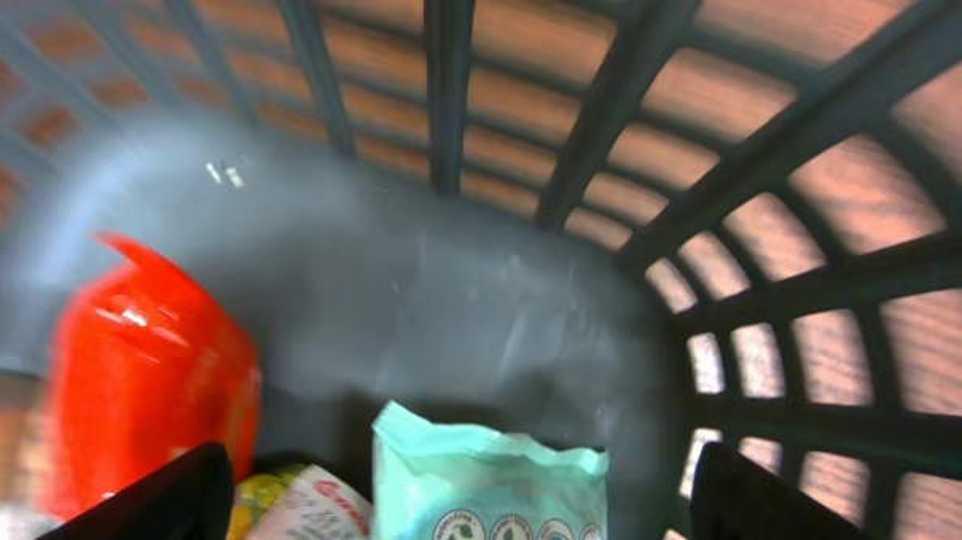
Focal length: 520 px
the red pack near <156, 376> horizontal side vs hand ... left
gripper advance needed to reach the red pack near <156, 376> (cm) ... 3.0
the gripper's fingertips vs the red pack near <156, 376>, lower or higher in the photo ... lower
